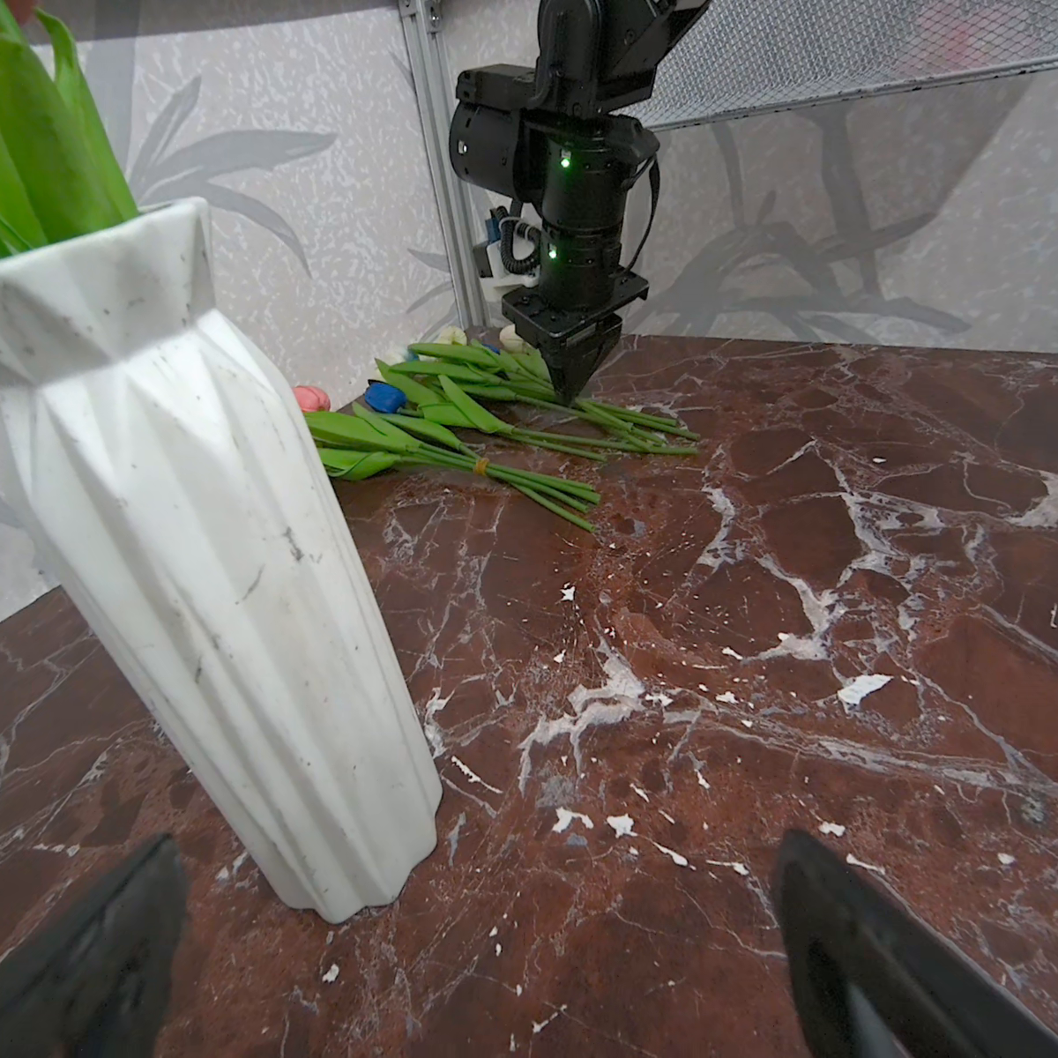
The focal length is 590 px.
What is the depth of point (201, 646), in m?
0.17
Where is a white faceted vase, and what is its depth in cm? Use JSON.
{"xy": [180, 512], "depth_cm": 15.2}
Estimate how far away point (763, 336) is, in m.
0.67
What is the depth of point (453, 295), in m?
0.86
